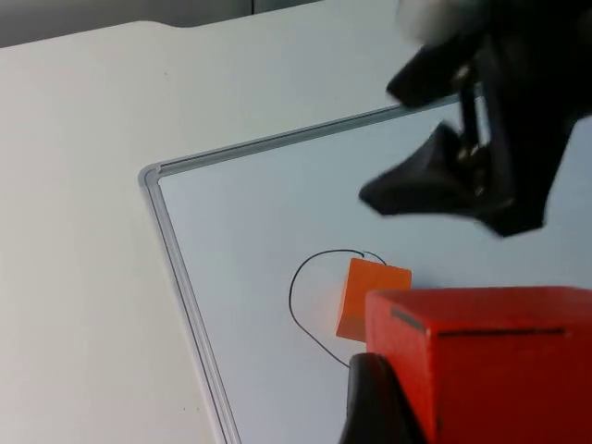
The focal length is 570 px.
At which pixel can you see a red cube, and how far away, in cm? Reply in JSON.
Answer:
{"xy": [481, 355], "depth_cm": 8.9}

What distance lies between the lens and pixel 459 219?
53.9 centimetres

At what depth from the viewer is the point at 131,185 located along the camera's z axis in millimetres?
541

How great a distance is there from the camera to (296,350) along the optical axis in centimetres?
45.8

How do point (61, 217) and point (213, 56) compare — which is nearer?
point (61, 217)

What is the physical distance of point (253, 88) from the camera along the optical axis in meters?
0.625

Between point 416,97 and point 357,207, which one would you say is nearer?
point 416,97

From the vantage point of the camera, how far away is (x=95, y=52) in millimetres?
639

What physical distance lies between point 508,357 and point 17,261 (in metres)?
0.485

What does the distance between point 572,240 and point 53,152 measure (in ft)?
1.648

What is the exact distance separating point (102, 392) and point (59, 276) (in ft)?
0.368

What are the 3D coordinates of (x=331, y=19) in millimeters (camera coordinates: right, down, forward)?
(40, -260, 699)

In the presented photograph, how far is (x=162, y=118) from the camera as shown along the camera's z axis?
1.939 feet

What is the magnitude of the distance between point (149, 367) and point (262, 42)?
40.3cm

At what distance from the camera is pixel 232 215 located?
20.66 inches

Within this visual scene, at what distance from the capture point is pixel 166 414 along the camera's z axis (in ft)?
1.409

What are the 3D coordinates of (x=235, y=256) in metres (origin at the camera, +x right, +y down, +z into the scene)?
(-0.056, 0.022, 0.501)

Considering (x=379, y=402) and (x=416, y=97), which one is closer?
(x=379, y=402)

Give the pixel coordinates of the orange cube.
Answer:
[362,289]
